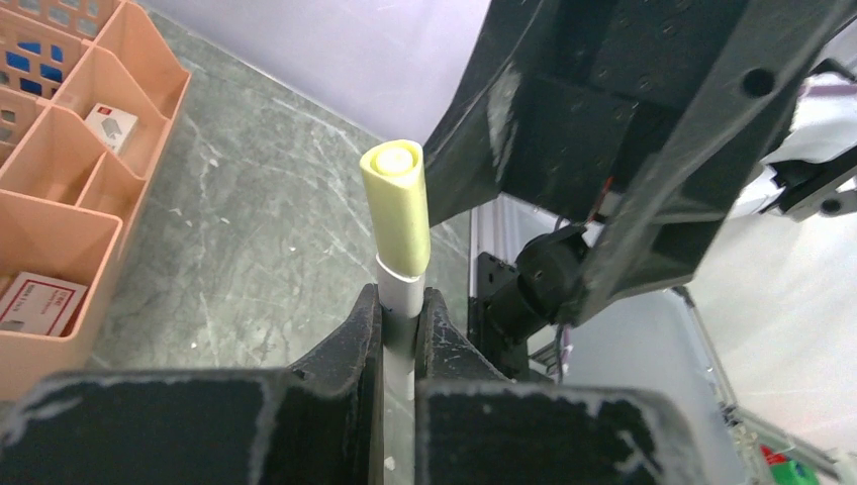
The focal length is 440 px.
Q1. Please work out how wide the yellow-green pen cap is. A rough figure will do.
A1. Roughly 1 cm.

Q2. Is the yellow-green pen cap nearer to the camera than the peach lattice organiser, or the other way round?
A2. The yellow-green pen cap.

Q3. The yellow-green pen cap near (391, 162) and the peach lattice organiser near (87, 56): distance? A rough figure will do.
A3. Roughly 37 cm.

